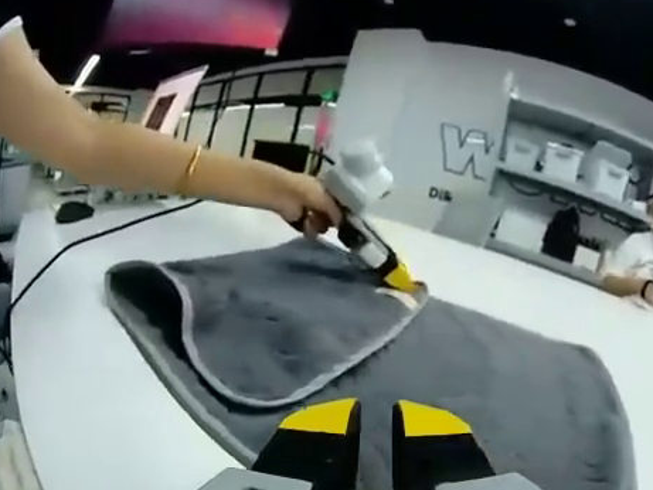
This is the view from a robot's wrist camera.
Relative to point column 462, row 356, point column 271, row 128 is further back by 397.9 centimeters.
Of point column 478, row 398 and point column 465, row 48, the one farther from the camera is point column 465, row 48.
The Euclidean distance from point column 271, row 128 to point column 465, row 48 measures 289.4 centimeters.
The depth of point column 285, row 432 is 8.1 centimeters.
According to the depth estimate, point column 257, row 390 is 16.6 centimeters from the camera.
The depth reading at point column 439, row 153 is 262.3 centimeters.
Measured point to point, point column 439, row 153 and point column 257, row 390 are 286.0 centimeters apart.
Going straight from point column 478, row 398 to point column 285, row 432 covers 17.6 centimeters.
